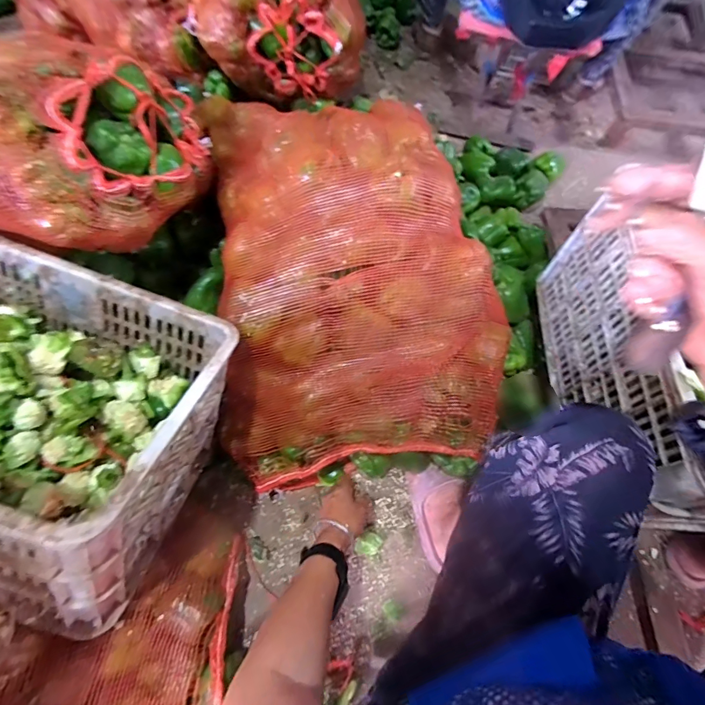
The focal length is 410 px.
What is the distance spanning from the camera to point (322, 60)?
3.086 ft

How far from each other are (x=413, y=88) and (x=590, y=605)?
1.416 m

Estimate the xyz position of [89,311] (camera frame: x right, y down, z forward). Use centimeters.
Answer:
(-40.5, -6.3, 63.5)

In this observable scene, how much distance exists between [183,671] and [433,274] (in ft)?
2.290

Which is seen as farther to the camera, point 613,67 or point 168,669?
point 613,67

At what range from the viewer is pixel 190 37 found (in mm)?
1011

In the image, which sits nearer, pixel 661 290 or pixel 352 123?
pixel 661 290

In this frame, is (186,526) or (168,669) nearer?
(168,669)

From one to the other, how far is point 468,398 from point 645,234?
18.93 inches

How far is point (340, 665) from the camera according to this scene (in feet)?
2.258

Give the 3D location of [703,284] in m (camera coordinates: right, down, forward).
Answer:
(0.207, -0.040, 0.244)

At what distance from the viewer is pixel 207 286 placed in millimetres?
817

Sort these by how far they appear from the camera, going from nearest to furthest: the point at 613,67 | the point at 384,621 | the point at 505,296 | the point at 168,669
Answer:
1. the point at 168,669
2. the point at 384,621
3. the point at 505,296
4. the point at 613,67

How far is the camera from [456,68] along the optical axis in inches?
51.70

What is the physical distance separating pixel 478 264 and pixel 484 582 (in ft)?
1.602

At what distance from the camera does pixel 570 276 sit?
782 millimetres

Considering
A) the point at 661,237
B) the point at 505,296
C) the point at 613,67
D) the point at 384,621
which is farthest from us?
the point at 613,67

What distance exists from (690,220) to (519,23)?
0.899 meters

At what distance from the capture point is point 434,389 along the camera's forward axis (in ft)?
2.296

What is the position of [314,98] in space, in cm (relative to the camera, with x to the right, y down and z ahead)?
(-9.1, -61.0, 99.3)

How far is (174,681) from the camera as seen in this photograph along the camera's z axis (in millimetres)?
574

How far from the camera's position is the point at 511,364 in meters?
0.887

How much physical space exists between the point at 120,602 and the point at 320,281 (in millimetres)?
521
